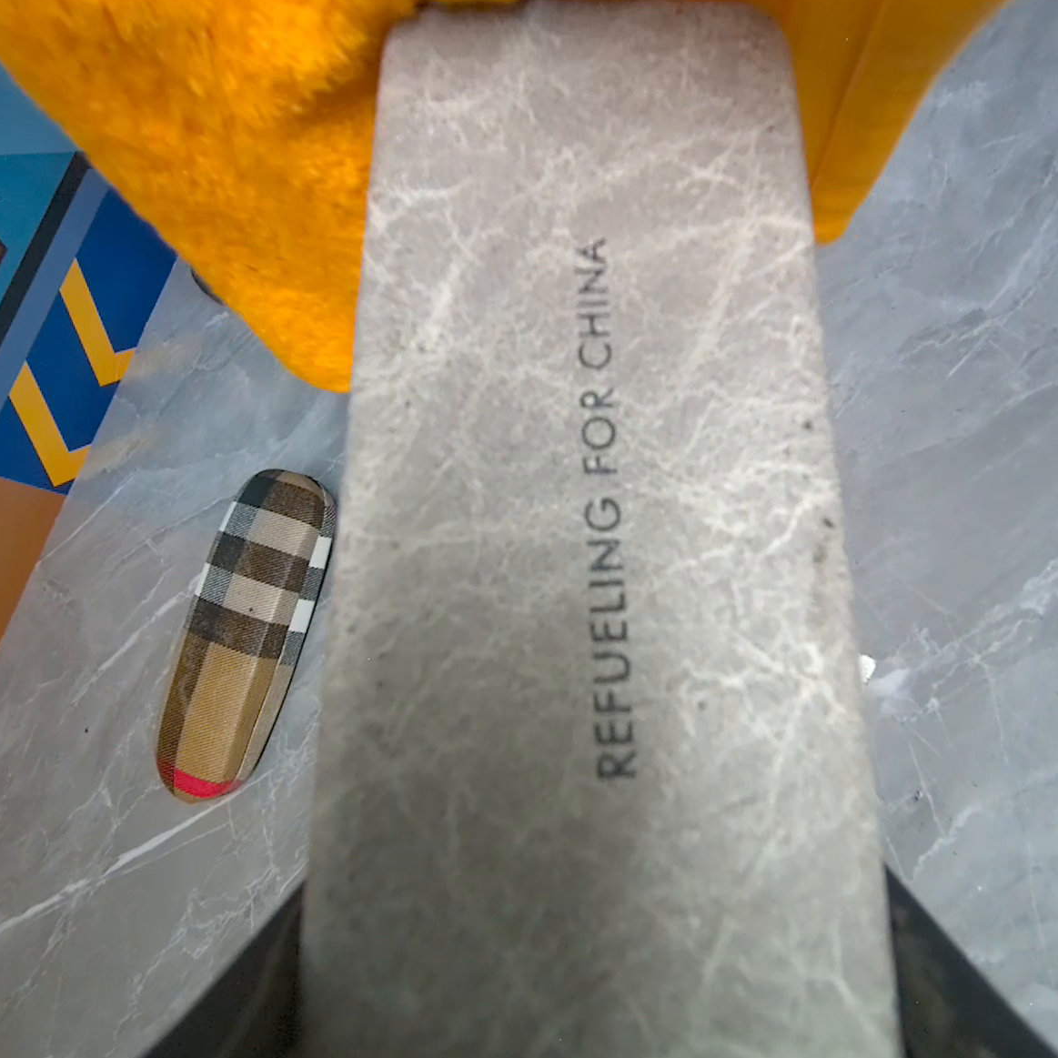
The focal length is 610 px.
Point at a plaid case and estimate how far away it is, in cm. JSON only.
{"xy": [255, 592], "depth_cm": 30.8}
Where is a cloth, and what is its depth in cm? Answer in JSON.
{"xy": [206, 80], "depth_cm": 9.9}
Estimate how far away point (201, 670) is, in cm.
30.5
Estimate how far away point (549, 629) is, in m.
0.069
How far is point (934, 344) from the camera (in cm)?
23.9
